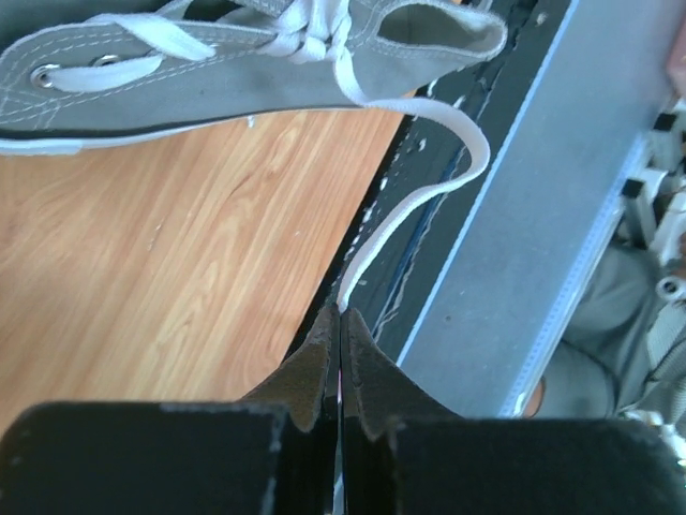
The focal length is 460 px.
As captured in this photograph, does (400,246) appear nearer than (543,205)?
Yes

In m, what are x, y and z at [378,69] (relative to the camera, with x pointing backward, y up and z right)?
(-0.205, 0.083, 0.016)

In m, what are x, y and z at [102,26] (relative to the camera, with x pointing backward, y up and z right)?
(-0.125, 0.062, -0.065)

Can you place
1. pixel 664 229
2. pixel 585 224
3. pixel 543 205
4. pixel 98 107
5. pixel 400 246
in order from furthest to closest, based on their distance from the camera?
pixel 664 229 → pixel 585 224 → pixel 543 205 → pixel 400 246 → pixel 98 107

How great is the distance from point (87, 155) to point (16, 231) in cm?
3.9

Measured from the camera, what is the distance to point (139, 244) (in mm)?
208

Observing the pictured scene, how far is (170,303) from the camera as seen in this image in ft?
0.756

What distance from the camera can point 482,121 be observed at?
1.180 ft

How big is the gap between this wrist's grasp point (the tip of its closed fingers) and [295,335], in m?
0.163

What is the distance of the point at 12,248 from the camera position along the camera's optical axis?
17.4 centimetres

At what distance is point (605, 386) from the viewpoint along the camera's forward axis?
0.904 metres

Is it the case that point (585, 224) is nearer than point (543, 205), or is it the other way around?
point (543, 205)

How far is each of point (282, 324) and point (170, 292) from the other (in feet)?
0.271

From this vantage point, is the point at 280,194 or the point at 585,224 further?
the point at 585,224

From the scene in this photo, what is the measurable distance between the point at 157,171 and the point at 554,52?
0.360 m

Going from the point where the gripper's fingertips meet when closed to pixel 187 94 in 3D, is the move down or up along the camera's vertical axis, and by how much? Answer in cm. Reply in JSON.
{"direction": "up", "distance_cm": 7.7}

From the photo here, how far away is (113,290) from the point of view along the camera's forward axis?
20.7 centimetres

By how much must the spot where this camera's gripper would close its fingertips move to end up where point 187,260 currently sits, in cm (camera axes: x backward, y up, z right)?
(-7.9, 1.8, -7.6)

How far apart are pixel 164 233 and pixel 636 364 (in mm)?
969

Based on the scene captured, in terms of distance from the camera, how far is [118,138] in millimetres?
174

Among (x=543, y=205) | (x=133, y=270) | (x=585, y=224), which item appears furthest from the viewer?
(x=585, y=224)

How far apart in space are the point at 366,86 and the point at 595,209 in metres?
0.544

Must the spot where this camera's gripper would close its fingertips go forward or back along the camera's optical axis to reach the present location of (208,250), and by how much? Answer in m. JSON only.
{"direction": "forward", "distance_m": 0.086}

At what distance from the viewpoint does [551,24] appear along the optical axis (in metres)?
0.377

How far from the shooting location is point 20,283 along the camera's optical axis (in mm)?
181

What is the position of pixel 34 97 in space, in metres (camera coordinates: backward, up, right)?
(-0.137, 0.048, -0.091)

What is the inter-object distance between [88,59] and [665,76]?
752 millimetres
